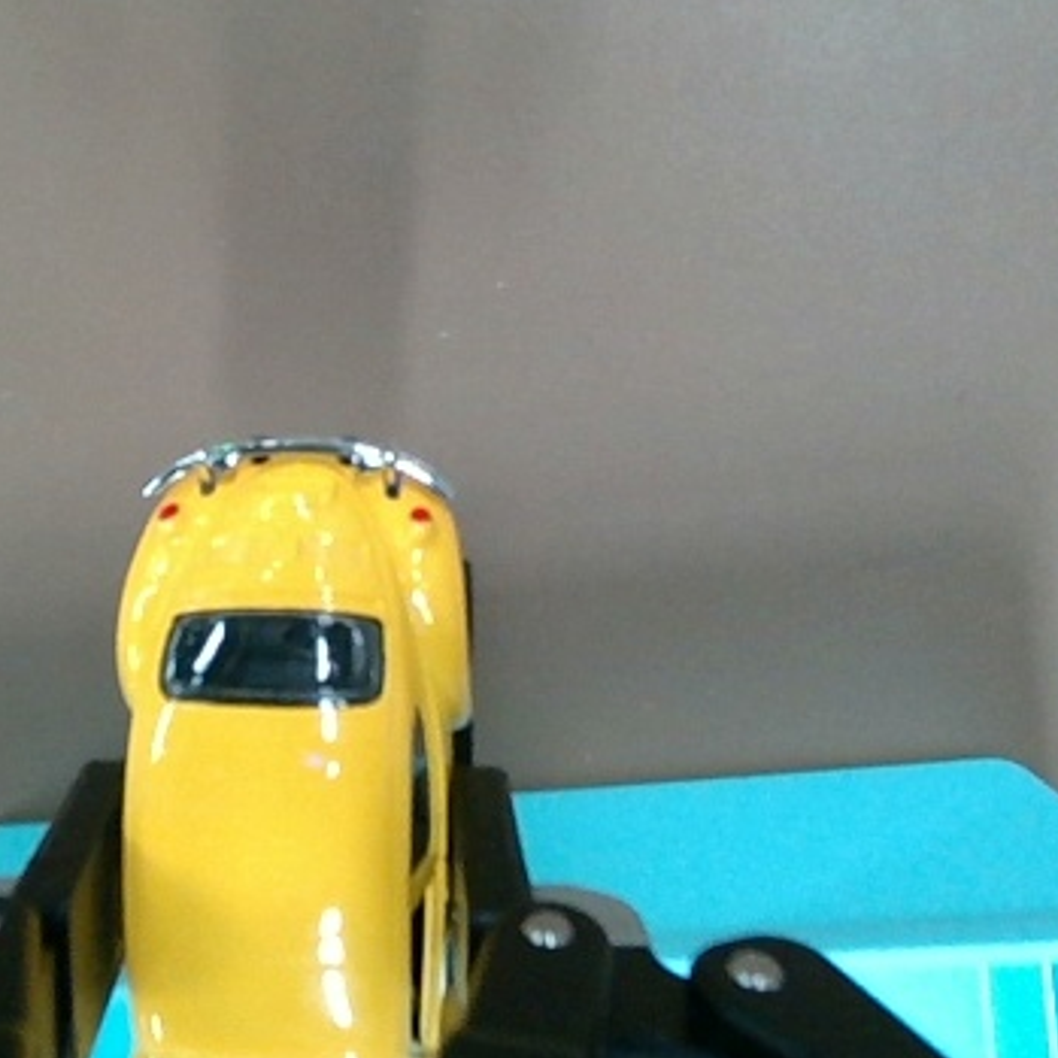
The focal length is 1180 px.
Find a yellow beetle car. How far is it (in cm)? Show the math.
Location: (292, 653)
Edge pixels: (125, 785), (447, 785)
Size in the image = 447 - 125 = 322 px
Actual size ≈ 3.8 cm
Depth = focal length * actual size / size in the image = 1180 * 3.8 / 322 = 13.9 cm
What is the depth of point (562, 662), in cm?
30.1
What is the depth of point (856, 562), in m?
0.29
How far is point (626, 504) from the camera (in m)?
0.29
